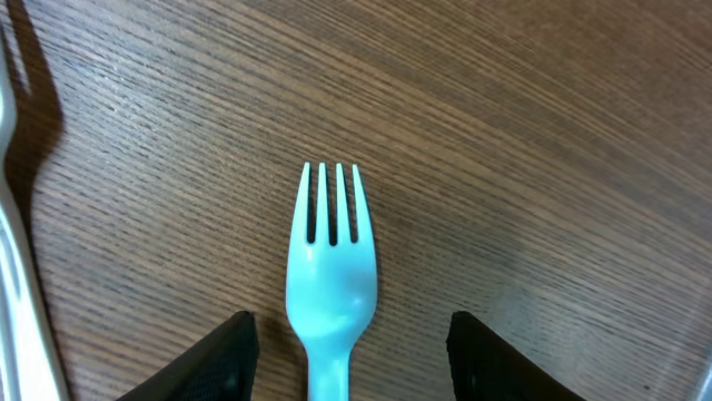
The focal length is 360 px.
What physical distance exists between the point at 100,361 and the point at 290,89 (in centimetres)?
9.3

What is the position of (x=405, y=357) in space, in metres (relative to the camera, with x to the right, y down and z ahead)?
(0.016, 0.051, 0.118)

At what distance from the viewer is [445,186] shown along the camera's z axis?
119 mm

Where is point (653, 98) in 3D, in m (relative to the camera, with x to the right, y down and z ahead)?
(0.113, -0.039, 0.136)

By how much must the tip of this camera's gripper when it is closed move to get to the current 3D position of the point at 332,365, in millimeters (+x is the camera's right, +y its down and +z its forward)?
(-6, 16, 13)

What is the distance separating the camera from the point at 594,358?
0.133m

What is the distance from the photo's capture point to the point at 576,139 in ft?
0.424

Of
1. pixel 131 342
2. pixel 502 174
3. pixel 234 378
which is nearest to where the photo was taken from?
pixel 234 378

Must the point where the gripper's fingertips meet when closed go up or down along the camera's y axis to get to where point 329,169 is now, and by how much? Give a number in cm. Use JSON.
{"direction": "up", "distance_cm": 4.3}

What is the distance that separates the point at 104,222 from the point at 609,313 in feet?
0.564

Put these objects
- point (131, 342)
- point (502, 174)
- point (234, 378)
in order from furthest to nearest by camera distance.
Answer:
point (502, 174), point (131, 342), point (234, 378)

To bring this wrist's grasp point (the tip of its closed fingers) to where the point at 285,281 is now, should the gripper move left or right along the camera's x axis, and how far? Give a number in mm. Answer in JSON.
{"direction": "left", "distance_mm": 20}

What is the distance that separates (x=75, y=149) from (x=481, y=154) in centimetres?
12.0

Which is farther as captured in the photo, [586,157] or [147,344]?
[586,157]

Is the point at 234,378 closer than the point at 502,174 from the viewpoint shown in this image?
Yes

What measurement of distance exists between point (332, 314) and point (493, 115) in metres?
0.084

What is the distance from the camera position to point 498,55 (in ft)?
0.400

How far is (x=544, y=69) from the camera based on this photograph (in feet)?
0.413

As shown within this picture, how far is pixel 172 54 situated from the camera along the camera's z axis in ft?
0.330

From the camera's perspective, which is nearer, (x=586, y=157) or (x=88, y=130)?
(x=88, y=130)

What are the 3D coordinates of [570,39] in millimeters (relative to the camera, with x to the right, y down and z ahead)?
(76, -58, 128)

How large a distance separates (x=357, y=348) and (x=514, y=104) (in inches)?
3.81

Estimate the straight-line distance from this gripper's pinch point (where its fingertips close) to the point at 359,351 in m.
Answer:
0.024

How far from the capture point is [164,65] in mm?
100

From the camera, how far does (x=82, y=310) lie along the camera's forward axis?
3.84 inches

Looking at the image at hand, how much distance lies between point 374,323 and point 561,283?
7.0cm

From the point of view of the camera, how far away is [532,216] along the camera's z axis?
12.6cm
